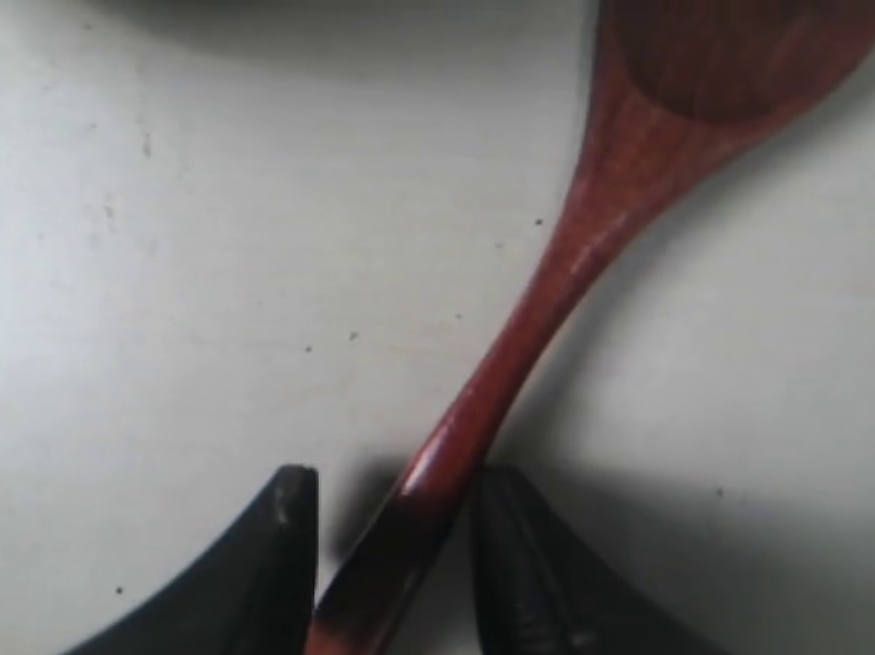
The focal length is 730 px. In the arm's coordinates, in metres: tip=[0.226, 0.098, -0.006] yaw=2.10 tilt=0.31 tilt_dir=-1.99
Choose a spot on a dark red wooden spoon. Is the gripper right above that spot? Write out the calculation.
Dark red wooden spoon: pixel (697, 77)
Where the gripper would land: (401, 516)
Error right in the image: about 0.041 m
Error up in the image: about 0.071 m
Image right, in the arm's axes = (cos(yaw), sin(yaw)) = (cos(2.10), sin(2.10)) = (-0.505, 0.863)
Image up, in the arm's axes = (-sin(yaw), cos(yaw)) = (-0.863, -0.505)
Move = error right * image right + error up * image up = 0.041 * (-0.505, 0.863) + 0.071 * (-0.863, -0.505) = (-0.082, 0.000) m
Target = tip + move = (0.226, 0.098) + (-0.082, 0.000) = (0.144, 0.098) m
Distance to move = sqrt((-0.082)^2 + 0.000^2) = 0.082 m
Lined up (within 0.02 m)? 0.082 >= 0.02, so no
